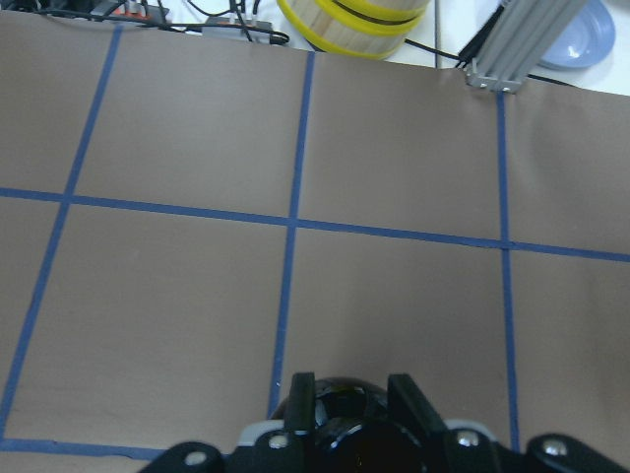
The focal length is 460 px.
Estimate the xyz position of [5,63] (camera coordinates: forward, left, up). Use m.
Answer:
(0.533, 0.370, 0.203)

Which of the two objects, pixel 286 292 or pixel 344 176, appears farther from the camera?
pixel 344 176

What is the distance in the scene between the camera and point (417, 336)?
0.477m

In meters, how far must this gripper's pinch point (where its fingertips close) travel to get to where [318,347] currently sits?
0.308

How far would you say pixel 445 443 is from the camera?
110 mm

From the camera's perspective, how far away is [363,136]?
551 millimetres

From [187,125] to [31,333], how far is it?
0.271 meters

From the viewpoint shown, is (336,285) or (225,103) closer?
(336,285)

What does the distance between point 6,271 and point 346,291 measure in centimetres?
34.5

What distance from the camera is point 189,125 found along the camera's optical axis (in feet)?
1.744

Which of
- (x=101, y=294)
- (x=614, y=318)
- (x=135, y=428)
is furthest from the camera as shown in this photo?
(x=614, y=318)

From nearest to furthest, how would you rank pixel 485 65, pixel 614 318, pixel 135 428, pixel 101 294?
pixel 135 428 < pixel 101 294 < pixel 614 318 < pixel 485 65

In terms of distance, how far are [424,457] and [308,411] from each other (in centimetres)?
3.4

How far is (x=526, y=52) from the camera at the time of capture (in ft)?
1.742

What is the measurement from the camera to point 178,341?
45.0cm

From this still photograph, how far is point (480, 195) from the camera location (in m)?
0.541

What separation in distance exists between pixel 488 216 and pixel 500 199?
0.028 meters

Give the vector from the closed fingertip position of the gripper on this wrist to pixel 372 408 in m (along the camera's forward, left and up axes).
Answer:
(0.002, -0.007, -0.003)

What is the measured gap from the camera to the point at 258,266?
0.484 metres

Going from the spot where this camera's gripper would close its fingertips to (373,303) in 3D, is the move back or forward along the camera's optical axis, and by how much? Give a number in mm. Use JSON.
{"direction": "forward", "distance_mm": 324}

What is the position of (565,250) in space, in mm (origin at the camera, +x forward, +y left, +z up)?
(528, -286, -18)

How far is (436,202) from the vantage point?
0.532m

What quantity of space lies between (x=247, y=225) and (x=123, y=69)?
0.820ft

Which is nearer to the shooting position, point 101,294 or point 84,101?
point 101,294

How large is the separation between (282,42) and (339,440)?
58.9cm

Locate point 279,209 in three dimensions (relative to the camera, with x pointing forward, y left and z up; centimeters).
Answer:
(50.9, 4.5, 2.9)

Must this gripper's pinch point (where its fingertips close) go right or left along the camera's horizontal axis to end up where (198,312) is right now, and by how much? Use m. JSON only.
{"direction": "left", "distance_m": 0.134}
